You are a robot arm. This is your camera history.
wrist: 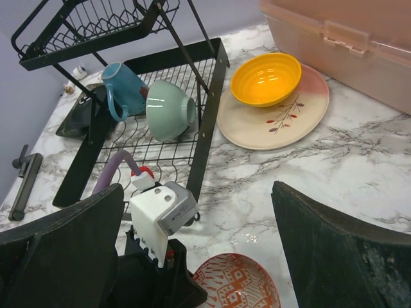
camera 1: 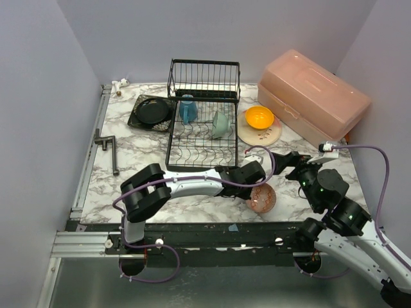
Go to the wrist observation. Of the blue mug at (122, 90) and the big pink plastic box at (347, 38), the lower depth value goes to the big pink plastic box.
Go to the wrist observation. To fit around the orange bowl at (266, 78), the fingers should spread 4.9 inches.
